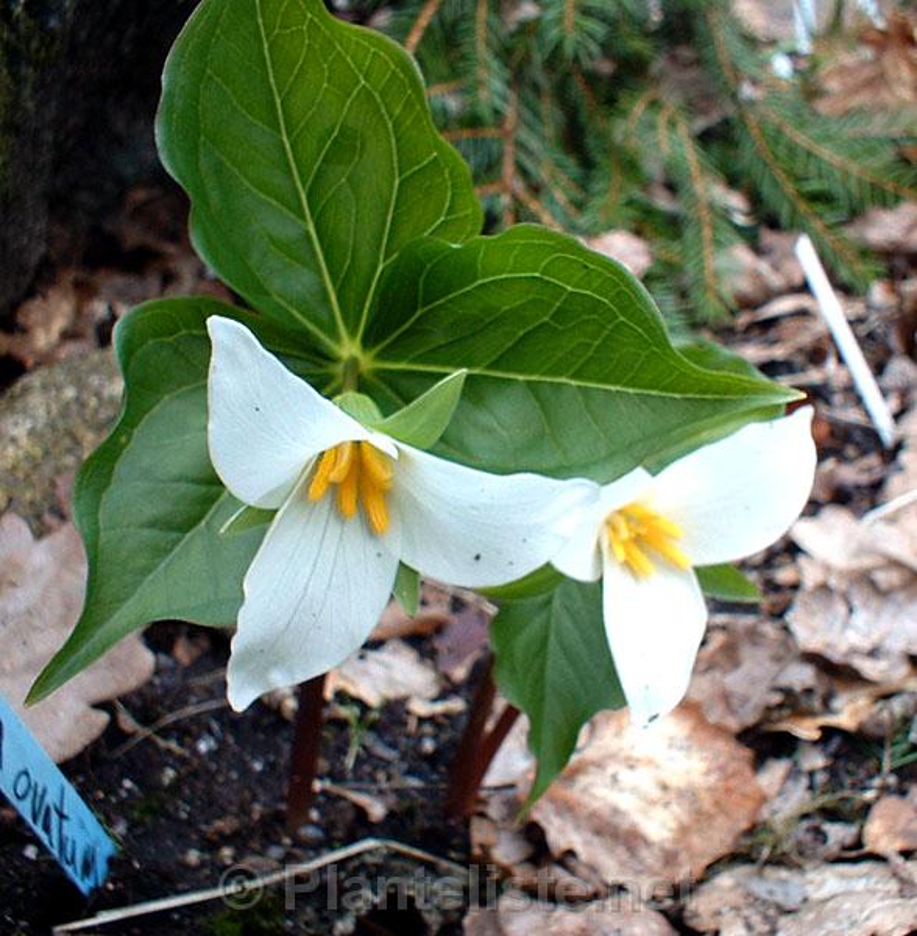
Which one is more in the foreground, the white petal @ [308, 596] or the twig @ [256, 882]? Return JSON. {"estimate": "white petal"}
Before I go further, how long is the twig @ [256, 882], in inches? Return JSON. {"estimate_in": 4.4}
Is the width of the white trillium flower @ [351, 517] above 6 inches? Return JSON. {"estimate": false}
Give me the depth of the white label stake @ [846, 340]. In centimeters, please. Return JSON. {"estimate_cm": 58.7}
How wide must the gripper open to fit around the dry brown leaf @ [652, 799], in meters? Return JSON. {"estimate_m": 0.066}
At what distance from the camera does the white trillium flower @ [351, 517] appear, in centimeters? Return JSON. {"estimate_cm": 38.4}
